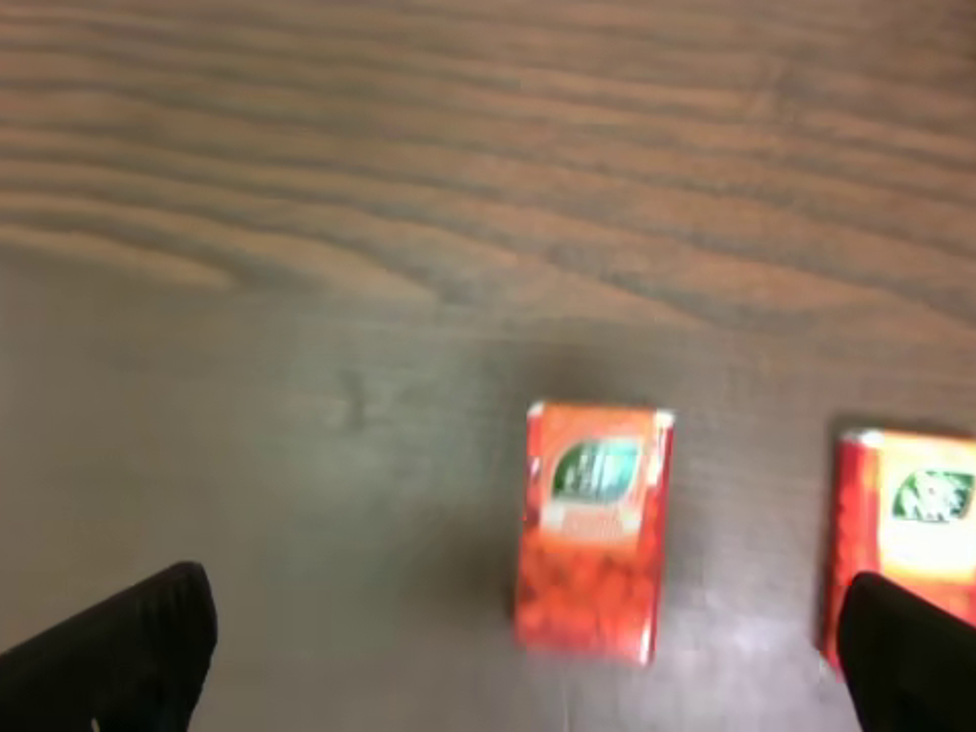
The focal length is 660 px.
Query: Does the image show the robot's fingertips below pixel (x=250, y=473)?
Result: yes
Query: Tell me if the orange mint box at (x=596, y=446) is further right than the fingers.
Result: yes
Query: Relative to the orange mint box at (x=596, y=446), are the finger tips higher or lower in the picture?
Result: lower
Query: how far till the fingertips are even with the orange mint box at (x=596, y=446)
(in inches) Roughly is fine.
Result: 3 inches
